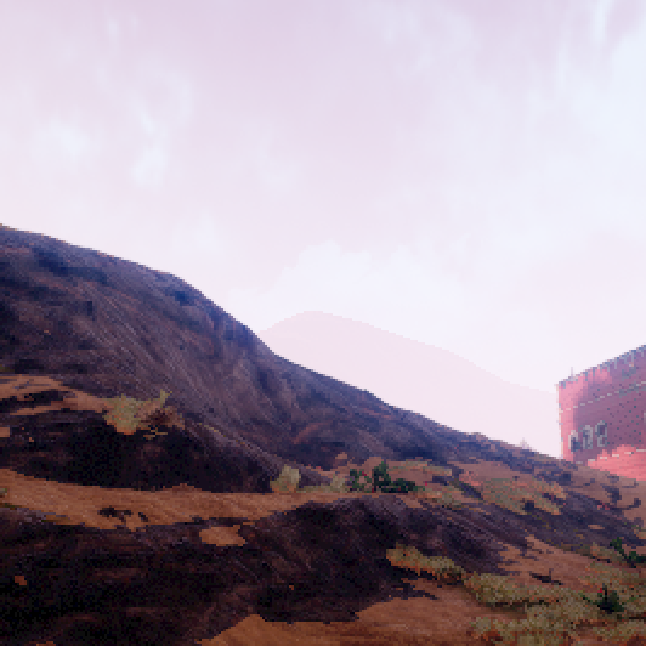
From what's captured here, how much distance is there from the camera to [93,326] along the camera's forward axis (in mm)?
17736

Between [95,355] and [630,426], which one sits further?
[630,426]

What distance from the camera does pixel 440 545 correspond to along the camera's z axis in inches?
424

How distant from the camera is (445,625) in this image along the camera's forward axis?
7.51m

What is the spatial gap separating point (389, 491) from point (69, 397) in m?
5.49

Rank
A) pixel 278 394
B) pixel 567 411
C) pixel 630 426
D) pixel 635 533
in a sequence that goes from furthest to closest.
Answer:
pixel 567 411 → pixel 630 426 → pixel 278 394 → pixel 635 533

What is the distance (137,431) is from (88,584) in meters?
5.46

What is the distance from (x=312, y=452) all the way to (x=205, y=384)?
3.81 m

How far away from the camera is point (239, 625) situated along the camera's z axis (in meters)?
6.35

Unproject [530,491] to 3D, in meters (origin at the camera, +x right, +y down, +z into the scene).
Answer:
(5.89, 4.89, 21.66)

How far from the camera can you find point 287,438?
2314 centimetres

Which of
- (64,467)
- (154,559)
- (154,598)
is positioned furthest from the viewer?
(64,467)

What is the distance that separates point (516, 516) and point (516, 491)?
3092 millimetres

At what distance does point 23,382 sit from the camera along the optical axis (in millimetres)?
12381

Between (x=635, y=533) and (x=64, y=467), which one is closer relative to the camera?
(x=64, y=467)

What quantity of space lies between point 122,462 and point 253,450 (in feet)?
11.9

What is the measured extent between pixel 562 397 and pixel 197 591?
5490 centimetres

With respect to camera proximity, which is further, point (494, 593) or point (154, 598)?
point (494, 593)

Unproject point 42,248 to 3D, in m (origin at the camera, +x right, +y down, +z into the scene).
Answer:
(-7.27, -1.68, 20.92)

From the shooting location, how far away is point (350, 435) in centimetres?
2421

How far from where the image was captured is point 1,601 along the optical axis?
5584 millimetres

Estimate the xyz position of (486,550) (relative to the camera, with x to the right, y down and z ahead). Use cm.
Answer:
(254, 355, 1161)

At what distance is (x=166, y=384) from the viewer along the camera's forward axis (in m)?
17.6
